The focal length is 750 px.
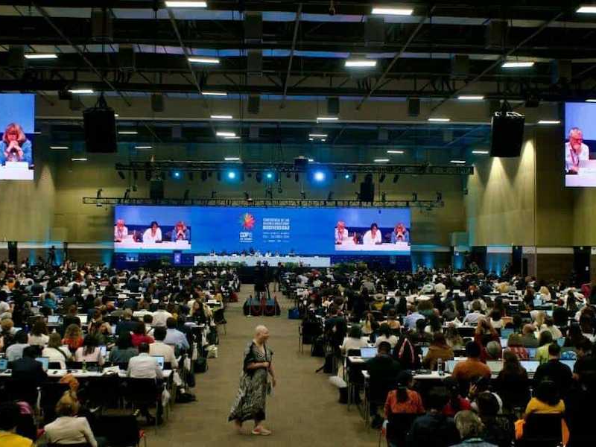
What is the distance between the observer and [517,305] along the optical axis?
61.1ft

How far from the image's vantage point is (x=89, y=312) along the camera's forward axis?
13705mm

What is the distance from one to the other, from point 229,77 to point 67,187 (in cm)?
2091

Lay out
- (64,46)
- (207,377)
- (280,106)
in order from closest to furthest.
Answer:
(207,377) < (64,46) < (280,106)

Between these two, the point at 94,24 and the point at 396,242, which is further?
the point at 396,242

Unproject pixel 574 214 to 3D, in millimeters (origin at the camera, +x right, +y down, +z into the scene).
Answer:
(11114, -375, 30435)

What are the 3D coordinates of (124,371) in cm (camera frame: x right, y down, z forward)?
(-210, 179, 903)

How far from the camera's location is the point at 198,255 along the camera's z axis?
39203 millimetres

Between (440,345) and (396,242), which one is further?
(396,242)

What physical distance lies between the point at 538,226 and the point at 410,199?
14.1m

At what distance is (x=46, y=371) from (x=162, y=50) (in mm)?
14903

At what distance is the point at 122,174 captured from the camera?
38.2m

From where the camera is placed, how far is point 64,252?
4159cm

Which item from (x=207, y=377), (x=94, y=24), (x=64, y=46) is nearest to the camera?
(x=207, y=377)

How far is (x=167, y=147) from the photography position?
42.7m

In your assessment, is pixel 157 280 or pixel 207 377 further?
pixel 157 280

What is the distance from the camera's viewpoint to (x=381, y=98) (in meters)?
29.2

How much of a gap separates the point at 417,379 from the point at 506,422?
7.44 feet

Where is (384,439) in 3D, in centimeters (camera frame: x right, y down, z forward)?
(101, 251, 874)

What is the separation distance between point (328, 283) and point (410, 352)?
15058 millimetres

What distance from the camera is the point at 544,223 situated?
3031cm

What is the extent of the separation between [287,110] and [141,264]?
15088mm

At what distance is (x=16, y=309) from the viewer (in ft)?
47.1
